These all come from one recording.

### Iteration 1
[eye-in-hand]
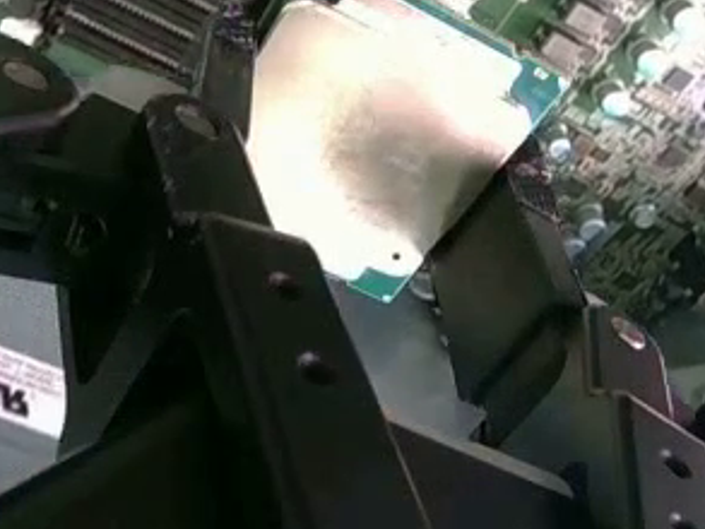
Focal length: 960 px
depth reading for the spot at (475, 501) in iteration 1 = 8.9 cm
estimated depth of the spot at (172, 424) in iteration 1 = 7.8 cm

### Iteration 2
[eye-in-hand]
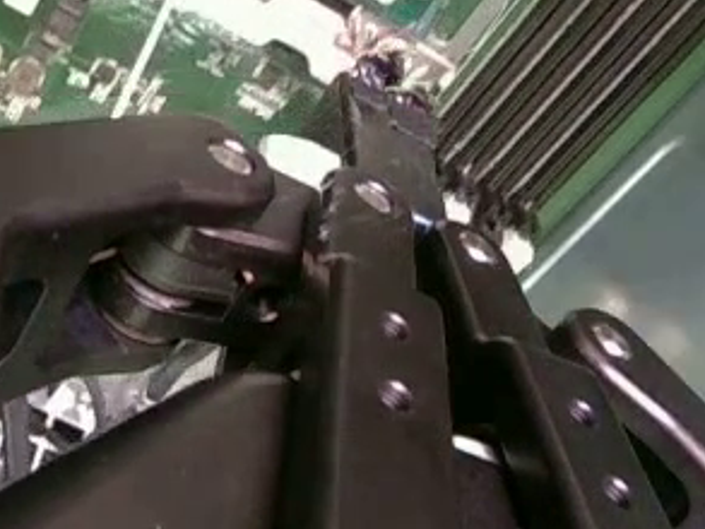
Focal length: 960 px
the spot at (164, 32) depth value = 22.5 cm
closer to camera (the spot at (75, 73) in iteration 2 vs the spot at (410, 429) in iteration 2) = The spot at (410, 429) in iteration 2
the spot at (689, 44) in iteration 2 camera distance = 22.5 cm
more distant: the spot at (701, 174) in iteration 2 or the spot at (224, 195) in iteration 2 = The spot at (701, 174) in iteration 2
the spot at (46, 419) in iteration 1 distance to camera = 18.5 cm
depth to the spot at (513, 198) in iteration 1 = 14.6 cm
